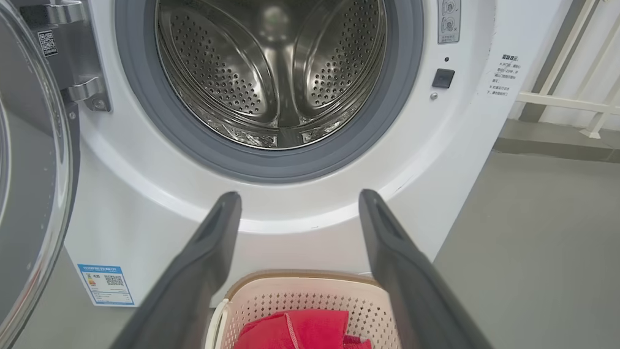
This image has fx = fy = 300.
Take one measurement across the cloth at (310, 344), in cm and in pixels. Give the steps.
Real size ≈ 21.9 cm
Edges: (235, 344), (370, 344)
Size in the image = 370 - 235 = 135 px
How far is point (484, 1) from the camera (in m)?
0.31
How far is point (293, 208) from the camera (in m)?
0.46
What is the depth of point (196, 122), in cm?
40.2
